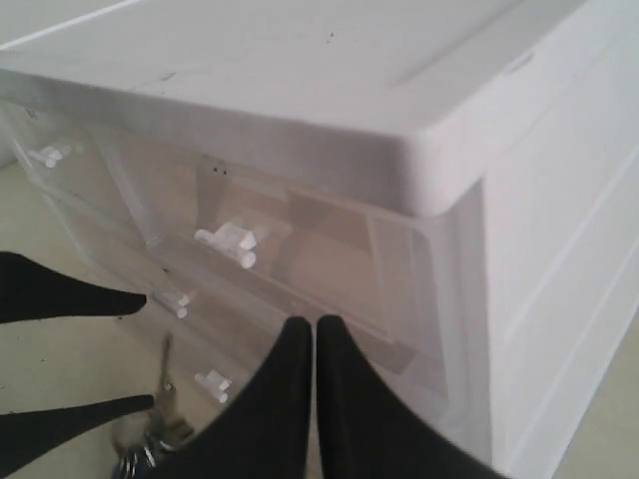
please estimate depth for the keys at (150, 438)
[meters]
0.309

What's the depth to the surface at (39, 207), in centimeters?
63.7

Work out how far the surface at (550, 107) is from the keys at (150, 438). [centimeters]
29.6

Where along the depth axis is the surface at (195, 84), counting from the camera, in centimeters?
15.2

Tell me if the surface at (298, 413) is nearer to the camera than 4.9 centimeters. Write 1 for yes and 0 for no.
0

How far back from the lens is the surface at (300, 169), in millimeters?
117

